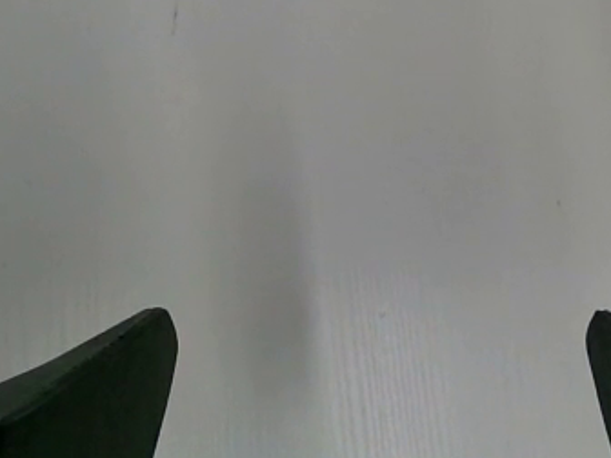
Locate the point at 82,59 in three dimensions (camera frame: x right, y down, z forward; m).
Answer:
(-0.105, -0.081, 0.355)

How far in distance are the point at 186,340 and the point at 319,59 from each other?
154 mm

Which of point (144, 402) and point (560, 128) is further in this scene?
point (560, 128)

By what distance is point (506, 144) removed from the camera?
0.37m

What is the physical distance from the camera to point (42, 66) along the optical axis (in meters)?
0.35

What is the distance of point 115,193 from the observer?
349mm

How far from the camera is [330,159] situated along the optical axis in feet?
1.18

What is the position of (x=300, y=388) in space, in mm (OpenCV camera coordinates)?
(-2, 77, 346)

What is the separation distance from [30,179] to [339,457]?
19.6cm

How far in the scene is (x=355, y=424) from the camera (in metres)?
0.35

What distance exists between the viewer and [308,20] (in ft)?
1.20

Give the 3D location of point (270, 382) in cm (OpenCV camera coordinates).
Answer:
(-1.6, 7.4, 34.5)

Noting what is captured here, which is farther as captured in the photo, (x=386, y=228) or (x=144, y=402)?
(x=386, y=228)

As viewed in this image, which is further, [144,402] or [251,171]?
[251,171]

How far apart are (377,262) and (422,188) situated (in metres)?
0.04

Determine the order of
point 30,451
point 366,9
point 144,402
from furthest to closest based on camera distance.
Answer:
1. point 366,9
2. point 144,402
3. point 30,451

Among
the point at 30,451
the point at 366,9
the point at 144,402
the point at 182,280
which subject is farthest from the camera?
the point at 366,9

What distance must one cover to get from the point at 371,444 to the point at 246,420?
62 millimetres

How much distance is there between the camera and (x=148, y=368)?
13.7 cm

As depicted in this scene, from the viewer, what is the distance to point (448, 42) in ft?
1.22

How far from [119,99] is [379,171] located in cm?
13.1

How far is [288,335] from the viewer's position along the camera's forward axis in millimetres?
348

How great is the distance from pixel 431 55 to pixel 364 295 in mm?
131
